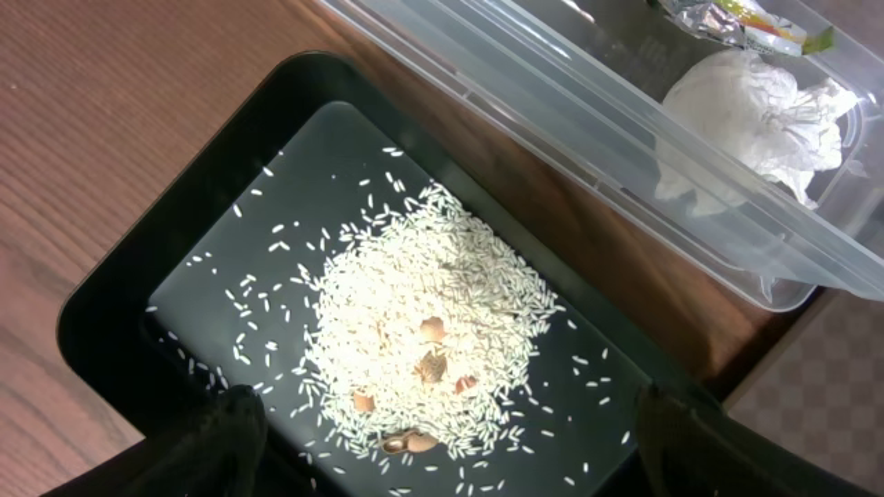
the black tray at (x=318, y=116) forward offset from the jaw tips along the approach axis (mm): 175
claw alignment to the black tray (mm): left by 67 / up by 31
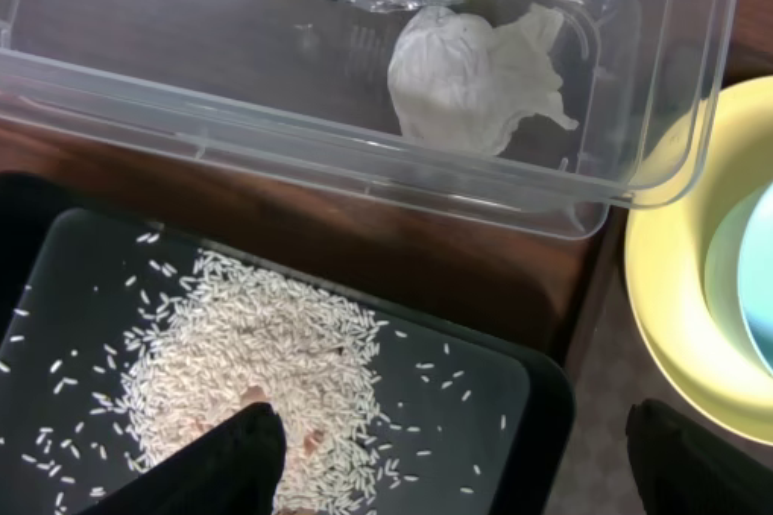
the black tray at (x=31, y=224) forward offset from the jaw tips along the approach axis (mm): 140
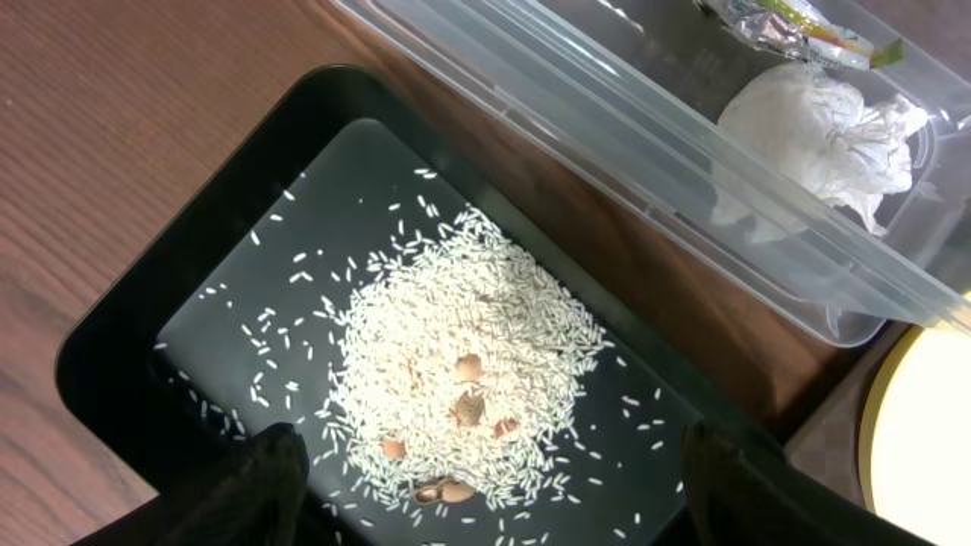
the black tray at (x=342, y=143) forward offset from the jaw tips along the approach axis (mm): 173
